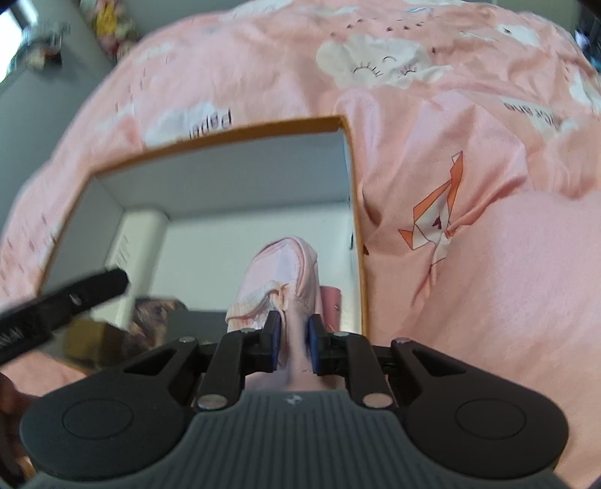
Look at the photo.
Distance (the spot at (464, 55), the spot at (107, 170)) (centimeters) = 62.5
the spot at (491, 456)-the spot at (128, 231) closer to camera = spot at (491, 456)
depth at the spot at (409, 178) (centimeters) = 24.2
